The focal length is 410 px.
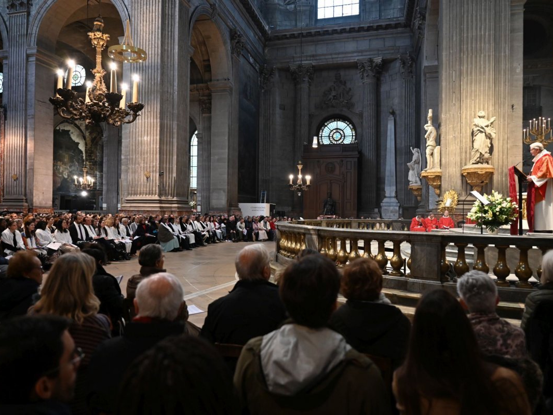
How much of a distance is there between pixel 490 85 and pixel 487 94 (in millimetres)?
273

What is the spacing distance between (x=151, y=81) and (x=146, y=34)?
73.4 inches

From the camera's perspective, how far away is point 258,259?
3003mm

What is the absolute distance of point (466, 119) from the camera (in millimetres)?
12886

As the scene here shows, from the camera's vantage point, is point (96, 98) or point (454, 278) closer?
point (454, 278)

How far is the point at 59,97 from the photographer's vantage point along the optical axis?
9332 millimetres

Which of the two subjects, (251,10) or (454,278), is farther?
(251,10)

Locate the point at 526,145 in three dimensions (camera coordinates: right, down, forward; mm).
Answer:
(11213, -2772, 18800)

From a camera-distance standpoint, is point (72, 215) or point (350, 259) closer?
point (350, 259)

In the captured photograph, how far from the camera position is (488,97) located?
12.7m

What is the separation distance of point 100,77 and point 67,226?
14.1ft

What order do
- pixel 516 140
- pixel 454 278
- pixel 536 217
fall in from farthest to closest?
pixel 516 140 → pixel 536 217 → pixel 454 278

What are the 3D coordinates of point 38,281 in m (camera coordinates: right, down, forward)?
(-2.03, 0.63, 3.43)

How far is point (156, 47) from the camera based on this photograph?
15.4 m

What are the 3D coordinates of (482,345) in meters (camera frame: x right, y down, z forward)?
(1.08, 0.73, 2.20)

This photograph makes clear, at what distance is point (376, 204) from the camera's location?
2686 centimetres

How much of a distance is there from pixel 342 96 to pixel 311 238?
2320 centimetres

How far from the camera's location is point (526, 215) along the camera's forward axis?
31.1 feet

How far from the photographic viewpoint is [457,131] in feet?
42.7

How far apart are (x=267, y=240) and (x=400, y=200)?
365 inches

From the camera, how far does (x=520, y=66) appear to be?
41.9 feet

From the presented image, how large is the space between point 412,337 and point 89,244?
3.54m

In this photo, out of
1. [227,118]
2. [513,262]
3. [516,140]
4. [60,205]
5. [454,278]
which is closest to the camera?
[454,278]
